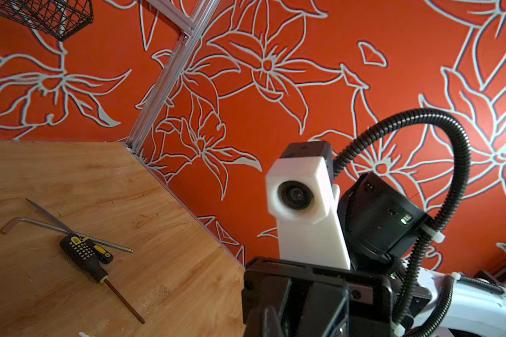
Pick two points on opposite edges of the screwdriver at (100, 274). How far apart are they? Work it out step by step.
True size ≈ 19.1 cm
Opposite edges: (66, 236), (144, 323)
Apparent size = √((144 − 66)² + (323 − 236)²) = 117 px
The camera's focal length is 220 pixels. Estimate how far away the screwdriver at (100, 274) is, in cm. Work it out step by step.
Depth = focal length × true size / apparent size = 220 × 19.1 / 117 = 35.9 cm
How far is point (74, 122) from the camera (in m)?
0.578
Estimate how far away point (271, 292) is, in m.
0.138
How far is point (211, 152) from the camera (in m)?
0.722
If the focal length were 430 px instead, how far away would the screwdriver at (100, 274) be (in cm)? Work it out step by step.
Depth = focal length × true size / apparent size = 430 × 19.1 / 117 = 70.2 cm
